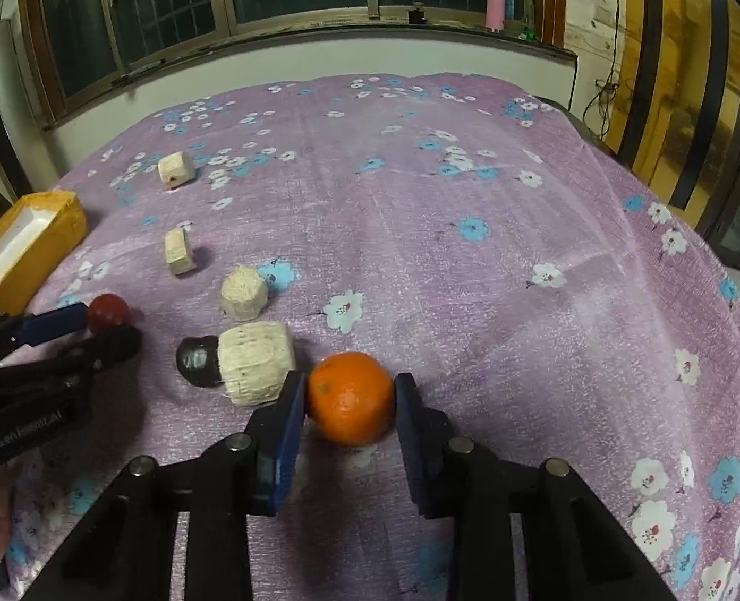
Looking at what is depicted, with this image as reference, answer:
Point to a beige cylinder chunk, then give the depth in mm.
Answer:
(256, 369), 111 mm

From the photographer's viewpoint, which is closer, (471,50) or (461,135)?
(461,135)

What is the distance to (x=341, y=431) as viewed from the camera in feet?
0.332

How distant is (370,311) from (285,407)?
71 millimetres

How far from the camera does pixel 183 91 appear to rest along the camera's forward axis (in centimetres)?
100.6

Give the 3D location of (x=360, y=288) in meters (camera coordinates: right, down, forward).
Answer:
(-0.004, -0.006, 0.161)

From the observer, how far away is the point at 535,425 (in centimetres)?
10.7

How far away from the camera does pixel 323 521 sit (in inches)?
3.73

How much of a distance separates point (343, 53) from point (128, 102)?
103.9cm

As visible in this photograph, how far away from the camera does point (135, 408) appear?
0.122 meters

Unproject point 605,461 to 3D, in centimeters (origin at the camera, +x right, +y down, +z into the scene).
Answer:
(9.4, 6.2, 9.2)

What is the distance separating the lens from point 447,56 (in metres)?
0.892

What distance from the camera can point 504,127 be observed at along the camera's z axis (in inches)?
12.76

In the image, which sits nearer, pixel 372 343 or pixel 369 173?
pixel 372 343

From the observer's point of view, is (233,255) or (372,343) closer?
(372,343)

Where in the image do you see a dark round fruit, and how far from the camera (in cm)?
(197,360), 12.3 cm

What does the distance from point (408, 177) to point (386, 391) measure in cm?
16.3

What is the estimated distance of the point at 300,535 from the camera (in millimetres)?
91

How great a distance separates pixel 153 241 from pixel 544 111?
45.4cm
